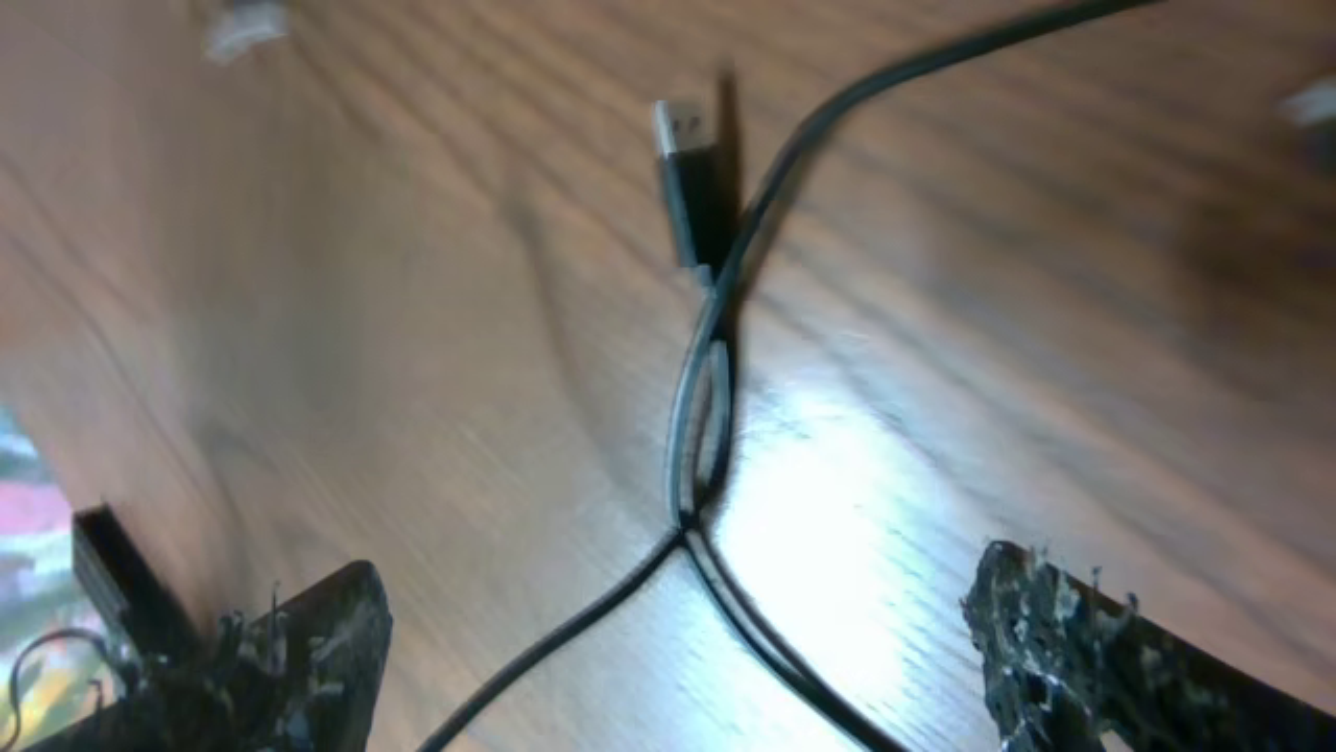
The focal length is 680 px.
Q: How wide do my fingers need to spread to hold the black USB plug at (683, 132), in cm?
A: approx. 1.5 centimetres
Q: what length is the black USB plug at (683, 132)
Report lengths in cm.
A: approx. 4.6 centimetres
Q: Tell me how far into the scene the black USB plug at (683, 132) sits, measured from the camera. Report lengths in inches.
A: approx. 6.9 inches
